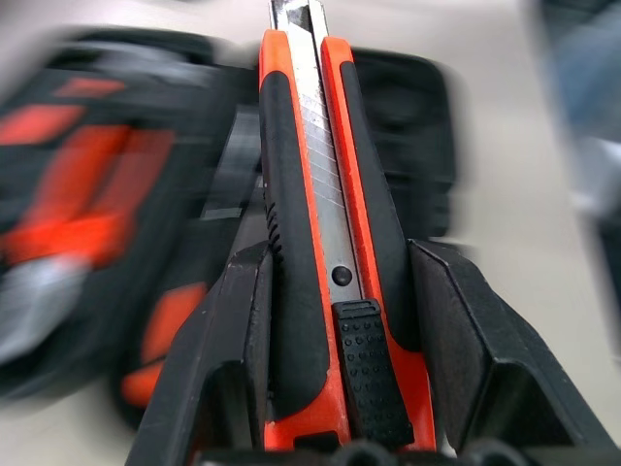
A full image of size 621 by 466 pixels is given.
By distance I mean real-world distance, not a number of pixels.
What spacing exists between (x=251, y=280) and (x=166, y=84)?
207 millimetres

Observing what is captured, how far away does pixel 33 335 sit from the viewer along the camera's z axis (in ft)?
0.492

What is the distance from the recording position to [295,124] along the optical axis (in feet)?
0.338

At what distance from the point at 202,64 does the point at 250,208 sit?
119 mm

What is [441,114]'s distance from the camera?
21.3cm

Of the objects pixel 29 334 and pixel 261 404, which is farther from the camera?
pixel 29 334

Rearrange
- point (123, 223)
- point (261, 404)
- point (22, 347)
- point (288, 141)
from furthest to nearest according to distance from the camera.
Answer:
point (123, 223)
point (22, 347)
point (288, 141)
point (261, 404)

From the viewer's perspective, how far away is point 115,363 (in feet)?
0.479

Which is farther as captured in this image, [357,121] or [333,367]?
[357,121]

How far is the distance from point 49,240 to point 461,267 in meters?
0.176

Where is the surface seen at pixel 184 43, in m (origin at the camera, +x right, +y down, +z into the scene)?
(-0.084, -0.129, 0.253)

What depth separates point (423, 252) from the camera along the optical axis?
0.267ft

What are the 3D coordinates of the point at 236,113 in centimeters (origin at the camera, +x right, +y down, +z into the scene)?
(-4.4, -7.2, 22.5)

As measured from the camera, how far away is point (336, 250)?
9.4 cm

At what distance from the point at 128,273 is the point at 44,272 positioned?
0.038m

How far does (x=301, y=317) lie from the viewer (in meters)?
0.078

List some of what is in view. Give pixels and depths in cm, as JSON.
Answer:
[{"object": "orange-black utility knife", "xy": [320, 223], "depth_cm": 9.6}]

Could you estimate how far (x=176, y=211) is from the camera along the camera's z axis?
7.20 inches
